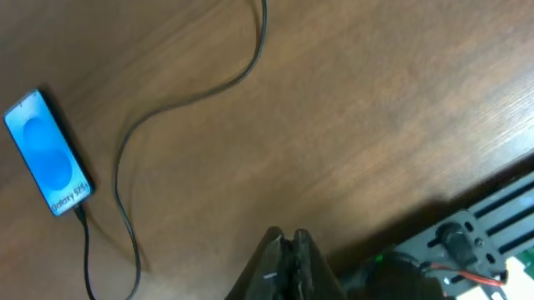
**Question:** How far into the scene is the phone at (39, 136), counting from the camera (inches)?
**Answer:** The phone at (39, 136) sits 18.3 inches from the camera.

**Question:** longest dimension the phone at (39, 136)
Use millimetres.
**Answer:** The longest visible dimension of the phone at (39, 136) is 158 millimetres.

